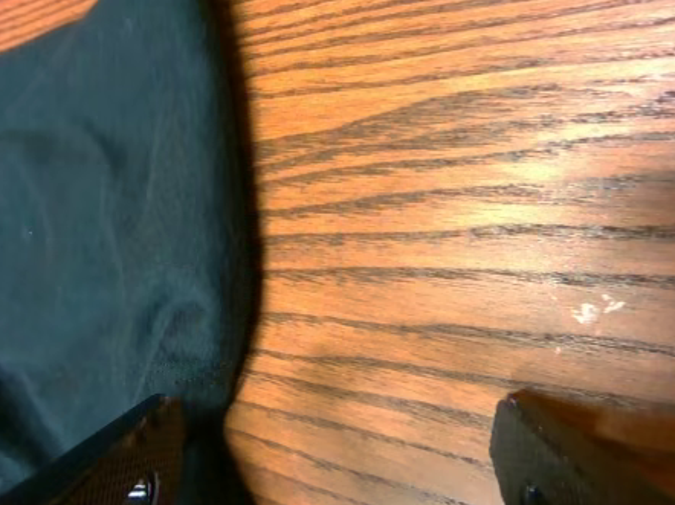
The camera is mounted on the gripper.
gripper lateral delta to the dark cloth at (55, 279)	left: 11 cm
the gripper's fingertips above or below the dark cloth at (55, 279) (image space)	below
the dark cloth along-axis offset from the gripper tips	9 cm
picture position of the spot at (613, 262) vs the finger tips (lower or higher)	higher
